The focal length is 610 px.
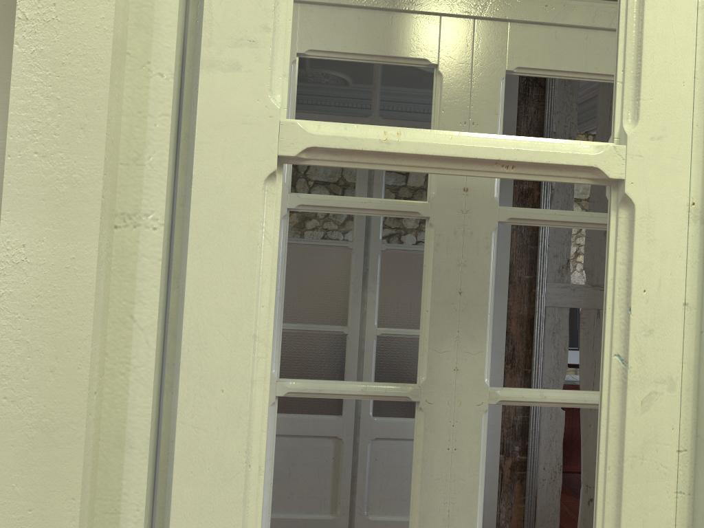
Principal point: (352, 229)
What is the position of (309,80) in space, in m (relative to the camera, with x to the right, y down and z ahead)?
(-0.21, -0.73, 2.96)

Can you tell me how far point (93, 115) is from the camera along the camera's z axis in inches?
20.4

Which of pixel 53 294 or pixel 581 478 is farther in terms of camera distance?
pixel 581 478

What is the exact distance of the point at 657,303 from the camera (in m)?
0.60

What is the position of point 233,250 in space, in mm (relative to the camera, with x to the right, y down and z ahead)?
(-110, 19, 563)

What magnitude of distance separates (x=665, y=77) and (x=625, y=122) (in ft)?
0.19

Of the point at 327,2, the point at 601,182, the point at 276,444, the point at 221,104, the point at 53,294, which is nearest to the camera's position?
the point at 53,294

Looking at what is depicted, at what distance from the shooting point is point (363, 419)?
2.93 m

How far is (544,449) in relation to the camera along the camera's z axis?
302cm

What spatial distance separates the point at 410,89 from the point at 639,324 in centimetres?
253

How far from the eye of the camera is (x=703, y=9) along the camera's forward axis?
2.07 ft

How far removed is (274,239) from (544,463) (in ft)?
9.47

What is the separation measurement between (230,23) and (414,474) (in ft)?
3.93

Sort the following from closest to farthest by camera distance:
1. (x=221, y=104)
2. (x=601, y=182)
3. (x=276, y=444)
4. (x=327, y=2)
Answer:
(x=221, y=104)
(x=601, y=182)
(x=327, y=2)
(x=276, y=444)

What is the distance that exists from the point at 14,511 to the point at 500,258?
271 cm

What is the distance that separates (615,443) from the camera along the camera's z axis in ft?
1.96

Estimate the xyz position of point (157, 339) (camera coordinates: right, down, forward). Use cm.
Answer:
(-18, 10, 56)

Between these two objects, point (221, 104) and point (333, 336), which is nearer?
point (221, 104)

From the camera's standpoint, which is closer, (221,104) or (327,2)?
(221,104)

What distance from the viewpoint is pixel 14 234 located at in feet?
1.67

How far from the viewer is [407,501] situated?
2.96 m

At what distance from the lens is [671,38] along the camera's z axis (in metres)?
0.60

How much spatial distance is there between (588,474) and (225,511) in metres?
2.96
